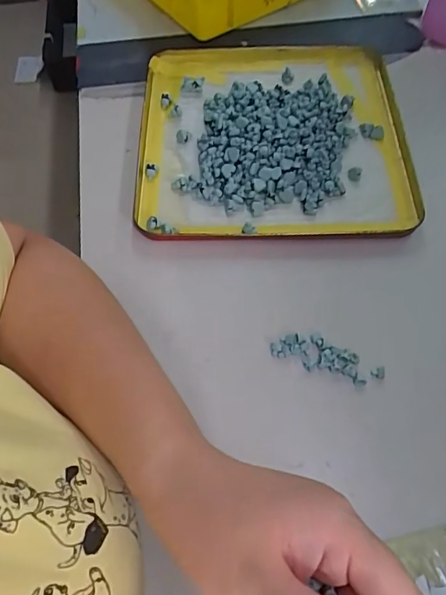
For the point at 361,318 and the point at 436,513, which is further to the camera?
the point at 361,318

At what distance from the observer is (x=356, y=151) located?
43.5 cm

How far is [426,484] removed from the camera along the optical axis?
0.988 ft

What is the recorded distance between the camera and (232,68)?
0.51 metres

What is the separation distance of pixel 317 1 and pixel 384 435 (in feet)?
1.69

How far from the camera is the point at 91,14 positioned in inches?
24.00

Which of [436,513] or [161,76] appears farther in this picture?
[161,76]

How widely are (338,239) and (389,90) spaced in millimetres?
191

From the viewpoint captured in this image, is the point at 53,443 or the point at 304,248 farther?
the point at 304,248

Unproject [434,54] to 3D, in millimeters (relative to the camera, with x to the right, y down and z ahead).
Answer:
(235, -270, 527)

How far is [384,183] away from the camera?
1.355ft

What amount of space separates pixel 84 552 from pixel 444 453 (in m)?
0.23

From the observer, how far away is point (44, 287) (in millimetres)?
295

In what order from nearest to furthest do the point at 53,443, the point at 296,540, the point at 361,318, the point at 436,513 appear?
the point at 296,540
the point at 53,443
the point at 436,513
the point at 361,318

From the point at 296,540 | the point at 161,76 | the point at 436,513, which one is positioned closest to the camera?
the point at 296,540

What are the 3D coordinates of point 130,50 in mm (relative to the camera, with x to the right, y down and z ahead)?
(-106, -283, 545)

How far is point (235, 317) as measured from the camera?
14.05 inches

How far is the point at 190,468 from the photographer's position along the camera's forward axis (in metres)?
0.20

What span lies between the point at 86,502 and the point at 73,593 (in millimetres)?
35

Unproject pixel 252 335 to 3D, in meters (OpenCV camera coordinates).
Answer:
(0.022, 0.028, 0.350)

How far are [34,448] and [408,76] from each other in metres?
0.50

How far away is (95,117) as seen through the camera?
52.7cm
